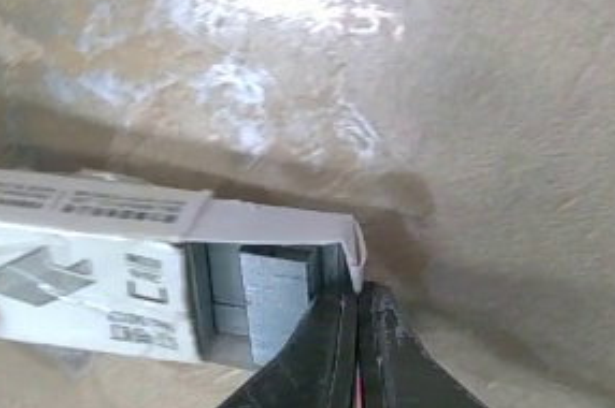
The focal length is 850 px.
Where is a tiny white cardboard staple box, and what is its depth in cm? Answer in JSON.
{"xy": [76, 263], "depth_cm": 14.9}
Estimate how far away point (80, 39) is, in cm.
16.1
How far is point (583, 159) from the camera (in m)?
0.138
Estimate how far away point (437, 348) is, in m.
0.163
